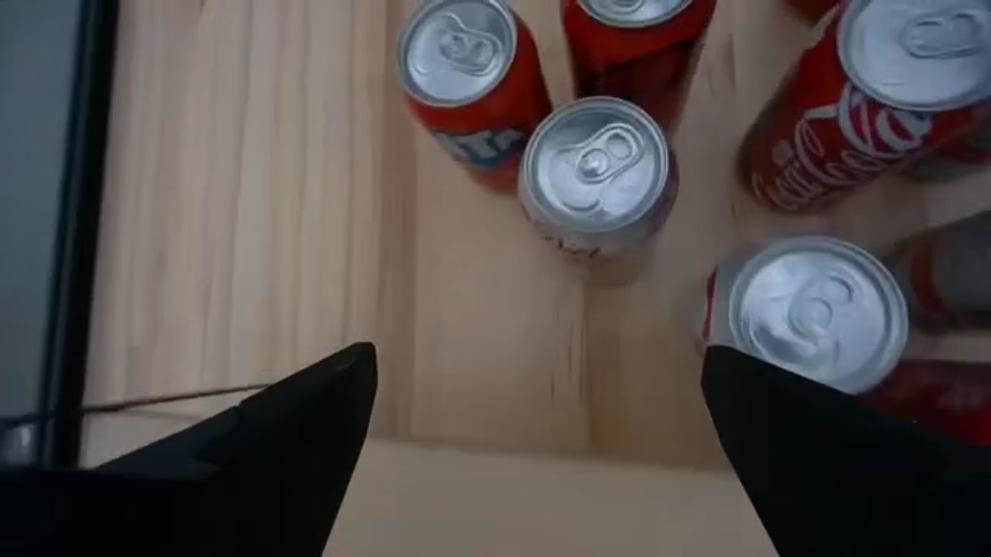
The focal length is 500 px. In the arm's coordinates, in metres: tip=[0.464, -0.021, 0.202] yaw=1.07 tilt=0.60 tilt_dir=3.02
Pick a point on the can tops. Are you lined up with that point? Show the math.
Can tops: at (596, 163)
Spot straight below the gripper: (598, 380)
Offset right in the image ≈ 0.010 m
Offset up in the image ≈ 0.080 m
Image right, in the arm's axes = (cos(yaw), sin(yaw)) = (cos(1.07), sin(1.07)) = (0.480, 0.877)
Image up, in the arm's axes = (-sin(yaw), cos(yaw)) = (-0.877, 0.480)
Move = offset right × image right + offset up × image up = 0.010 × (0.480, 0.877) + 0.080 × (-0.877, 0.480) = (-0.065, 0.047) m
New position = tip + move = (0.464, -0.021) + (-0.065, 0.047) = (0.399, 0.026) m
Length of the move = √((-0.065)² + 0.047²) = 0.080 m
Lined up (within 0.02 m)? 0.080 ≥ 0.02, so no
